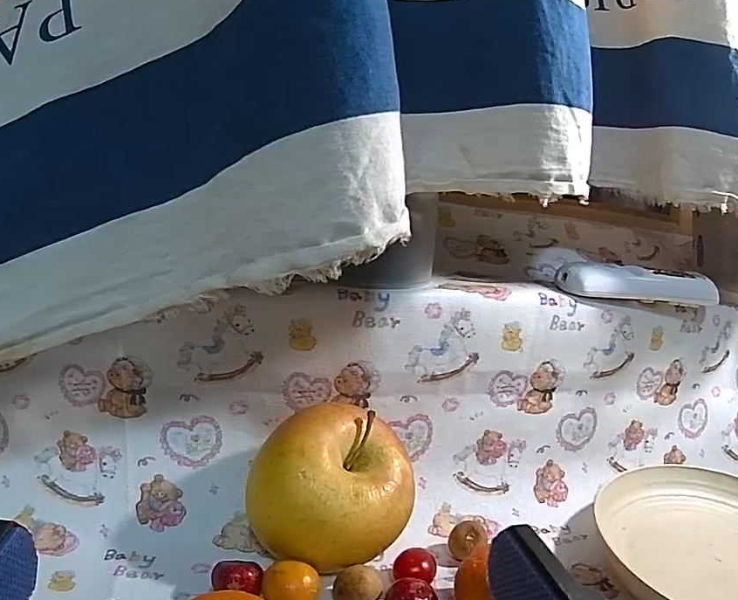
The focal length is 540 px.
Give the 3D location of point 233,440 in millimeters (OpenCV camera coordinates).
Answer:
(-79, 82, 300)

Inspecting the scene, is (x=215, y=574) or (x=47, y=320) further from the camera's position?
(x=215, y=574)

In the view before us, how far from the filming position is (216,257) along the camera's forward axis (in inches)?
8.04

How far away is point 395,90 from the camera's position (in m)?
0.201

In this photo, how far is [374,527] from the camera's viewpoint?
238mm

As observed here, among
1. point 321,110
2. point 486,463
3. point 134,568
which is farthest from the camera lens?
point 486,463

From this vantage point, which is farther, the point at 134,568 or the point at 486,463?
the point at 486,463

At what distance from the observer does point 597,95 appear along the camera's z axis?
37.2 cm

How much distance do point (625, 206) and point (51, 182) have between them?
0.528 metres

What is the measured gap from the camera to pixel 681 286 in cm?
34.7

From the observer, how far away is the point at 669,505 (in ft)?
1.072

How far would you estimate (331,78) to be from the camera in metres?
0.183

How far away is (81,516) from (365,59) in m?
0.285

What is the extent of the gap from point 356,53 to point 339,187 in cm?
5.2

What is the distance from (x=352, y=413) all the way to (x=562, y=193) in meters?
0.157

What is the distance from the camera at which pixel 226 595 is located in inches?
7.28

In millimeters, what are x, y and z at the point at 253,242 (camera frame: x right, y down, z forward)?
(-42, -22, 195)

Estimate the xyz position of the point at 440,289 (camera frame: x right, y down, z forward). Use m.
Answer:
(0.043, -0.007, 0.320)

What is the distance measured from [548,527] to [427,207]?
0.218m

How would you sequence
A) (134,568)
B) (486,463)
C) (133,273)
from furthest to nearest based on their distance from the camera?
1. (486,463)
2. (134,568)
3. (133,273)

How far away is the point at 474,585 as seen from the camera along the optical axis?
21.7 centimetres

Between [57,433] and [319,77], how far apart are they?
0.242 meters

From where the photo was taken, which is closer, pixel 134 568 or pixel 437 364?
pixel 134 568
